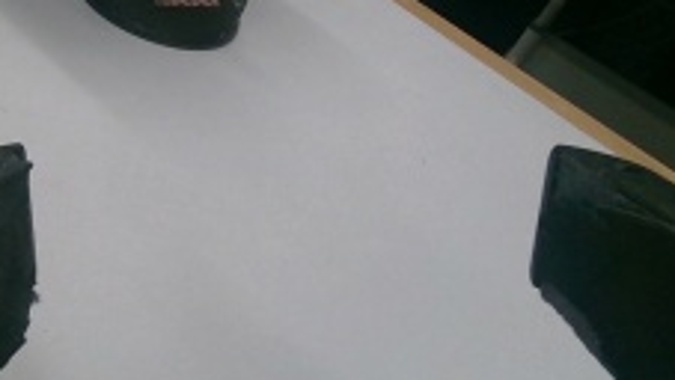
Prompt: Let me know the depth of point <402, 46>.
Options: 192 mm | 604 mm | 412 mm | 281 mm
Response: 412 mm

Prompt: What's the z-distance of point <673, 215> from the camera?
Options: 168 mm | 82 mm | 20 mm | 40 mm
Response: 82 mm

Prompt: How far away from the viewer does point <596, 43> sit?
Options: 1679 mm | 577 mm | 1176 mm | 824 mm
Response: 1679 mm

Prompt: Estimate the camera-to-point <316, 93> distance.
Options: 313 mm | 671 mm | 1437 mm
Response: 313 mm

